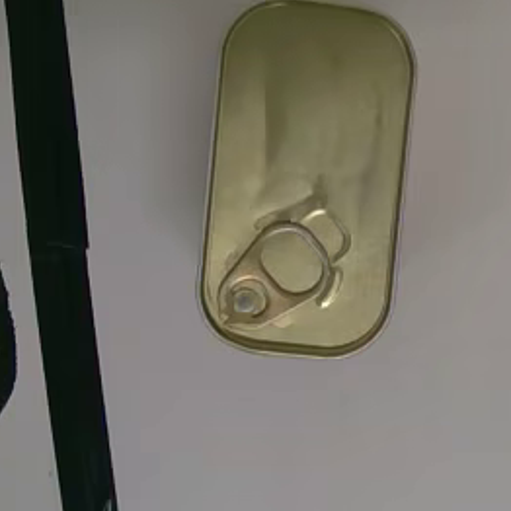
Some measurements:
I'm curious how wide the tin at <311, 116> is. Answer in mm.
The tin at <311, 116>: about 55mm.

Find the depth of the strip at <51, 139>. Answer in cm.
About 26cm.

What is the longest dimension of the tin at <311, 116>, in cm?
I'd guess 10cm.

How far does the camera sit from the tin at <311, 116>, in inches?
Around 9in.

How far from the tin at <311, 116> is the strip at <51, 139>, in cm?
Approximately 10cm.

